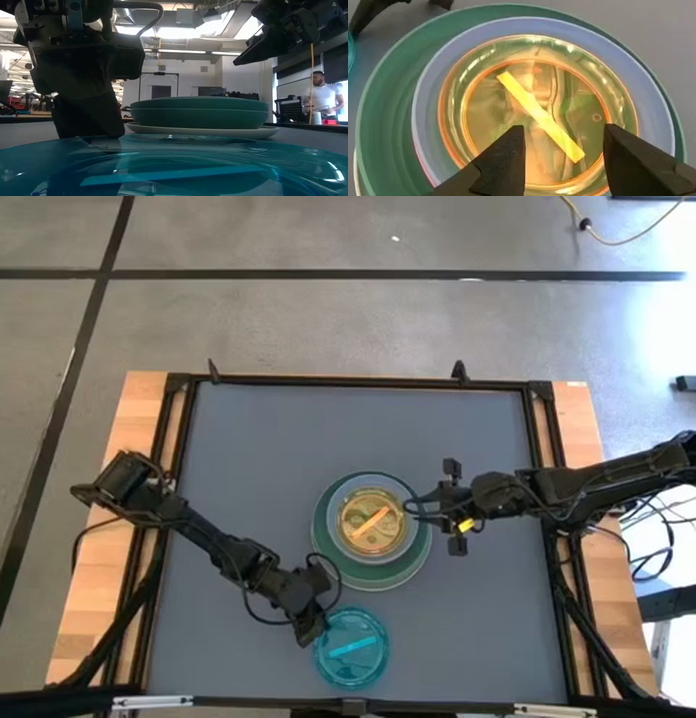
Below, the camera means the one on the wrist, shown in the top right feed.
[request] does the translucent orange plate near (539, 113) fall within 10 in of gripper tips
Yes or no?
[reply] Yes
